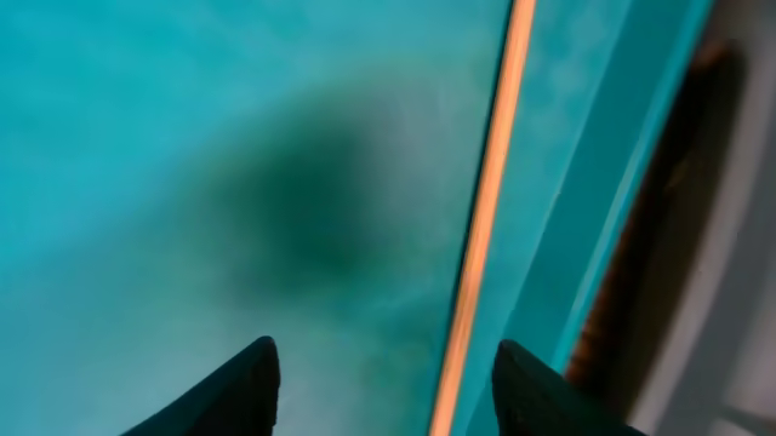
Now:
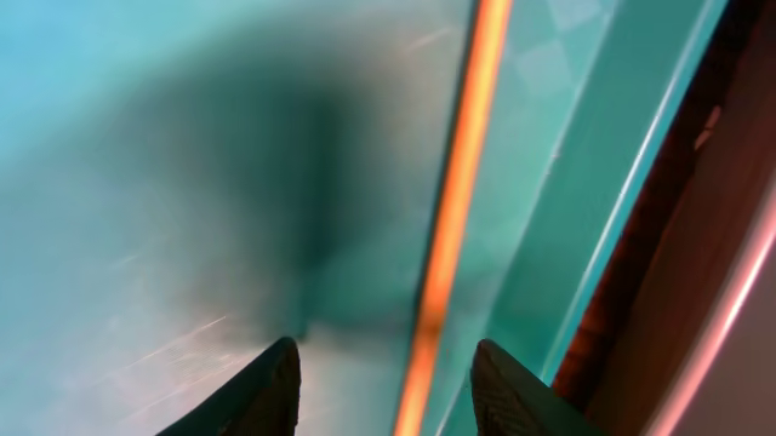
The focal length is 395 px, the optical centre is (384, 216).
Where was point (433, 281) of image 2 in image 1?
[465, 281]
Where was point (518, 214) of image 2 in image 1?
[530, 231]
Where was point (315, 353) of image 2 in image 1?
[372, 335]
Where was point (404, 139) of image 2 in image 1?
[445, 172]
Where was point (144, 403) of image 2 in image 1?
hidden
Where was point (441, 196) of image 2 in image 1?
[472, 215]
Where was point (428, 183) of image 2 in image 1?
[462, 205]
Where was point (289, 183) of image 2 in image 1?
[361, 201]
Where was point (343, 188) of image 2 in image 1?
[400, 206]
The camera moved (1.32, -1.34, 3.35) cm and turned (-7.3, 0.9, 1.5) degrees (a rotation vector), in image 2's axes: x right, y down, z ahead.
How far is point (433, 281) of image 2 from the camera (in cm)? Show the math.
In image 1: (465, 281)
Lens distortion: small
Corrected for the turn = (465, 281) rotated by (7.3, -0.9, -1.5) degrees = (459, 228)
Parallax in y = 228 - 281 = -53 px
Pixels from centre = 228 - 216 = 12 px
Depth = (focal length · move down - pixels from centre · move ahead) / parallax = (395 · (-1.34) - 12 · 3.35) / (-53) = (-529.3 - 40.2) / (-53) = -569.5 / (-53) = 10.7 cm
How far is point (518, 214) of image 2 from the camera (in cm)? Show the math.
In image 1: (530, 231)
Lens distortion: small
Corrected for the turn = (530, 231) rotated by (7.3, -0.9, -1.5) degrees = (523, 177)
Parallax in y = 177 - 214 = -37 px
Pixels from centre = 177 - 216 = -39 px
Depth = (focal length · move down - pixels from centre · move ahead) / parallax = (395 · (-1.34) - (-39) · 3.35) / (-37) = (-529.3 - (-130.65)) / (-37) = -398.65 / (-37) = 10.8 cm
